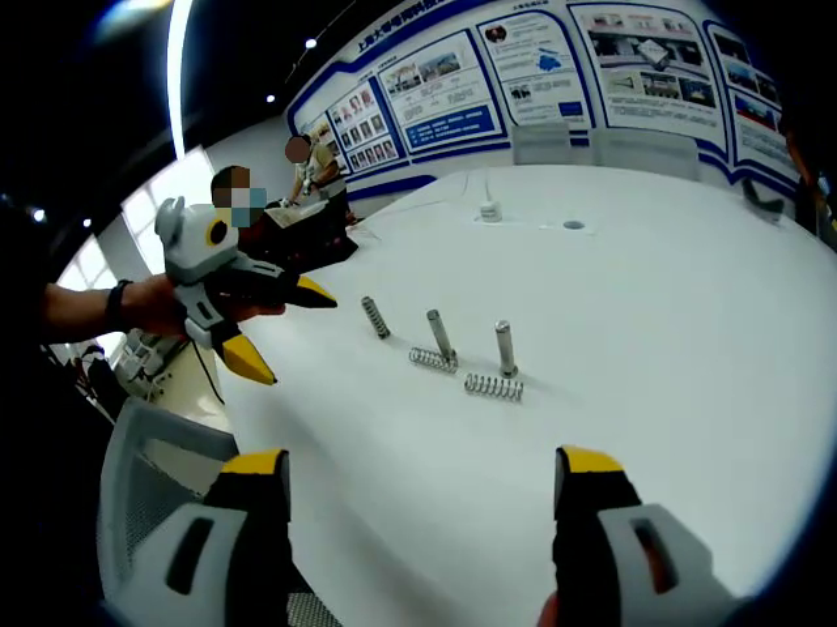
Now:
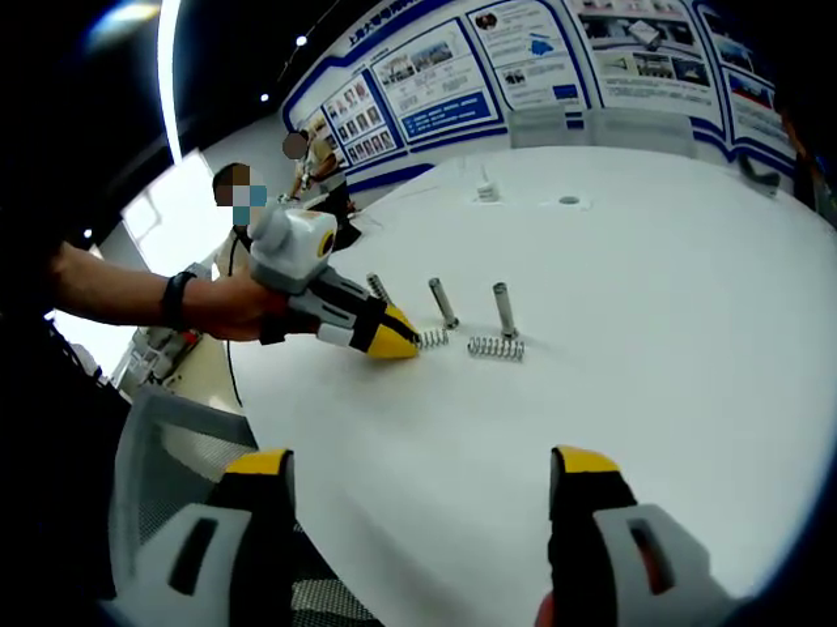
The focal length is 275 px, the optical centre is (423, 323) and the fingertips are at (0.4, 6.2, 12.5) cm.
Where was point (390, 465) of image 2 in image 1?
[388, 479]
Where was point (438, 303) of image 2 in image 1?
[436, 337]
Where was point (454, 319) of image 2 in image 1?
[451, 351]
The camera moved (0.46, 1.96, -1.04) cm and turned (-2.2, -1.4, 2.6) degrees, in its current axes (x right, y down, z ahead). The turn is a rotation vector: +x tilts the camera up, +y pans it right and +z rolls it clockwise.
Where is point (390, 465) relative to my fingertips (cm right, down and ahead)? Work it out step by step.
Same point in image 1: (388, 479)
Lens distortion: too large to triangulate
Depth: about 19.8 cm
Right of the camera: about -2.6 cm
Down from the camera: about 11.4 cm
From the fingertips = (right, down, depth) - fingertips = (-2.6, 11.4, 19.8) - (0.4, 6.2, 12.5) = (-3.0, 5.2, 7.3) cm
Between the fingers? no
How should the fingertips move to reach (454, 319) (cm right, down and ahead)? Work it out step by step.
Same point in image 1: (451, 351)
Lens distortion: small
Corrected for the turn = (451, 351) rotated by (2.2, 1.4, -2.6) degrees = (459, 339)
Disparity in y = 339 - 319 = 20 px
Pixels from centre = 339 - 323 = 16 px
Depth = (focal length * move down - pixels from centre * move ahead) / disparity = (275 * 1.96 - 16 * (-1.04)) / 20 = (539 - (-16.64)) / 20 = 555.64 / 20 = 27.8 cm
Right of the camera = (x - centre x) * depth / focal length = (454 - 423) * 27.8 / 275 = 3.1 cm
Down from the camera = (y - centre y) * depth / focal length = (319 - 323) * 27.8 / 275 = -0.4 cm
From the fingertips = (right, down, depth) - fingertips = (3.1, -0.4, 27.8) - (0.4, 6.2, 12.5) = (2.7, -6.6, 15.3) cm
Between the fingers? no
